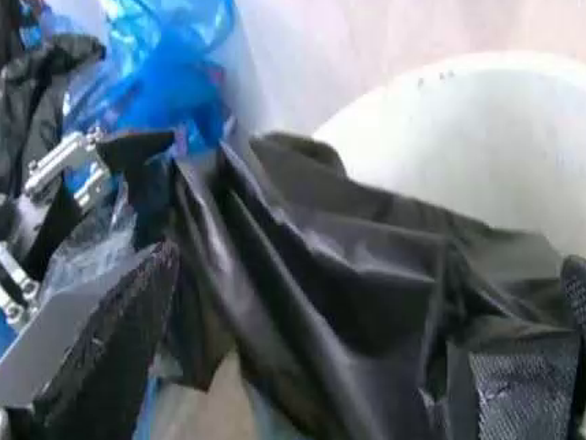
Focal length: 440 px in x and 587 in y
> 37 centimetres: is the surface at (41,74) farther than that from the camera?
yep
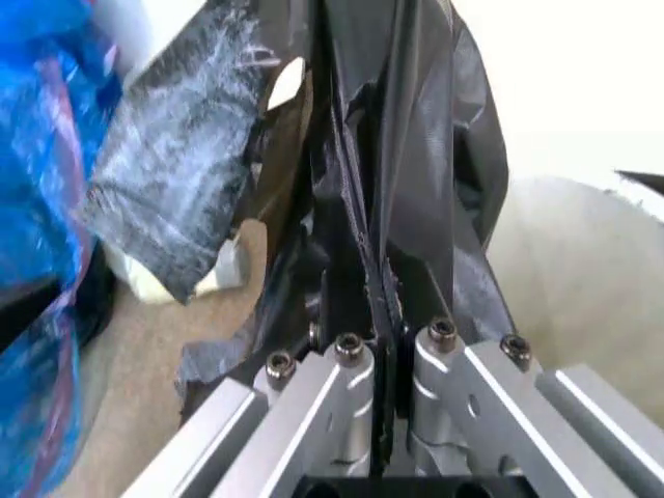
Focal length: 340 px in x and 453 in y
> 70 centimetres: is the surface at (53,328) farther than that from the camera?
nope
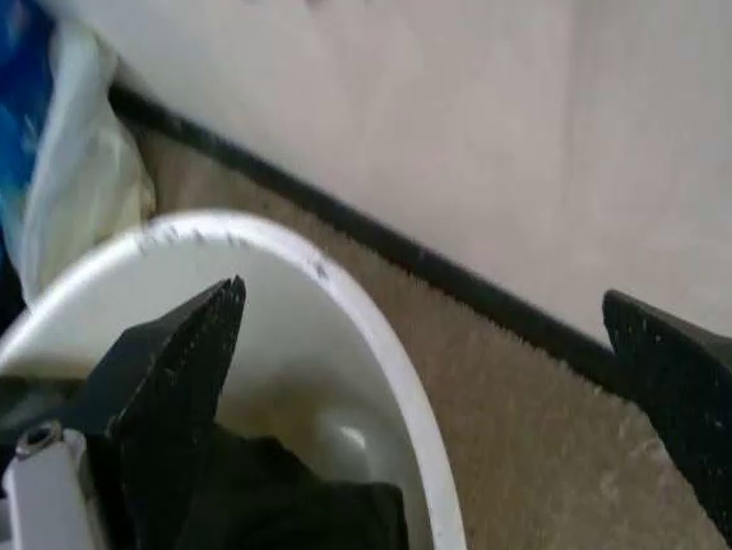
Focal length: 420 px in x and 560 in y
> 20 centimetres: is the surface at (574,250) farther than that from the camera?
yep
